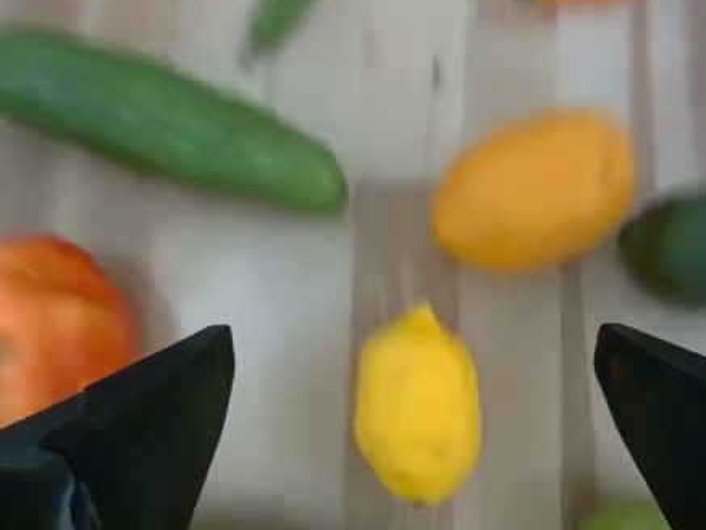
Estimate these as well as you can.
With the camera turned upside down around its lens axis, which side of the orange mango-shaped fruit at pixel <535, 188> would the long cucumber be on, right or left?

Right.

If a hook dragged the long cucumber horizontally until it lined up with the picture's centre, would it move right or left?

Right.

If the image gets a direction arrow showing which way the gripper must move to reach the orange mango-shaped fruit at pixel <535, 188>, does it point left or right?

Right.

